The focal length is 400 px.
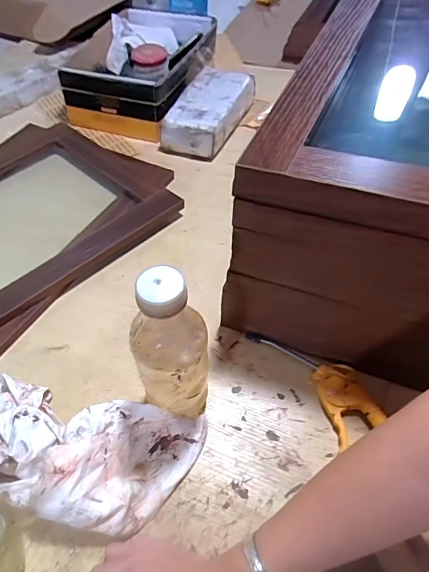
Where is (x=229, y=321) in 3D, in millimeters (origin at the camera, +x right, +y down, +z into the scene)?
(16, 53, 526)

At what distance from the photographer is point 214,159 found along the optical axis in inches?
32.09

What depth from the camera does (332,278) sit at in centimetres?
41.9

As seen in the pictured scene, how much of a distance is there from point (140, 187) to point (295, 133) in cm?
35.4

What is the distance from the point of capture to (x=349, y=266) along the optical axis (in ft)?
1.32

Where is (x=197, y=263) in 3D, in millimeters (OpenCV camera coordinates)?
(-31, -26, 620)

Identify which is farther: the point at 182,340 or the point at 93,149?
the point at 93,149

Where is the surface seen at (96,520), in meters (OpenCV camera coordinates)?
(-0.112, 0.224, 0.330)

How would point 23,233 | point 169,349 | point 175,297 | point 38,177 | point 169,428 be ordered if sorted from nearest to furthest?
point 175,297
point 169,349
point 169,428
point 23,233
point 38,177

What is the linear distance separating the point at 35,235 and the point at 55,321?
211 mm

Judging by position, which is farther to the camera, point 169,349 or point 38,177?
point 38,177

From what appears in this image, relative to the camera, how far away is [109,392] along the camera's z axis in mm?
465

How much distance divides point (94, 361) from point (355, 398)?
0.32m

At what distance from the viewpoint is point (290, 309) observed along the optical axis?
1.523 ft

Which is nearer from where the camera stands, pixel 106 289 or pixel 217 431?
pixel 217 431

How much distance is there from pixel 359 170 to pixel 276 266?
0.11m

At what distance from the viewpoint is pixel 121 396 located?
0.46 metres

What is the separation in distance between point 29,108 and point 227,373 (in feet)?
2.56

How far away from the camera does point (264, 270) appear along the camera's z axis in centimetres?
44.0

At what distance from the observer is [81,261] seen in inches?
22.63

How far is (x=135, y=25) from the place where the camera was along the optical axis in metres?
0.99

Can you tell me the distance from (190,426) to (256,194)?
0.784 ft

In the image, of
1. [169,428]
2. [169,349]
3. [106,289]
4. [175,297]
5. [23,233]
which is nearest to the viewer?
[175,297]
